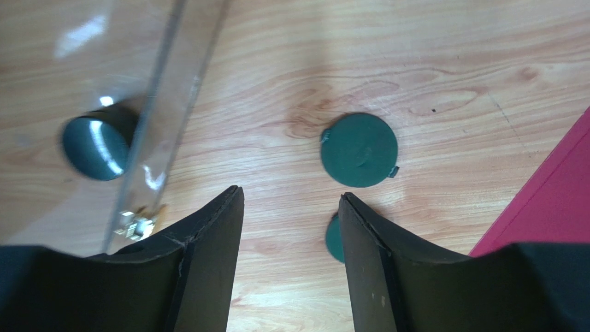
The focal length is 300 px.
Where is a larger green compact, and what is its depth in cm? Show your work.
Location: (359, 142)
Edges: (321, 150), (397, 150)
Apparent size = 397 − 321 = 76 px
Real size ≈ 5.4 cm
Distance from the camera = focal length × real size / apparent size = 300 × 5.4 / 76 = 21.3 cm
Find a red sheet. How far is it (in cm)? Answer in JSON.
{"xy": [545, 215], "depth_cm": 22.2}
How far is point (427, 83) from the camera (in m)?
0.195
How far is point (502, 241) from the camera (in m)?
0.235
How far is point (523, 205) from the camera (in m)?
0.221
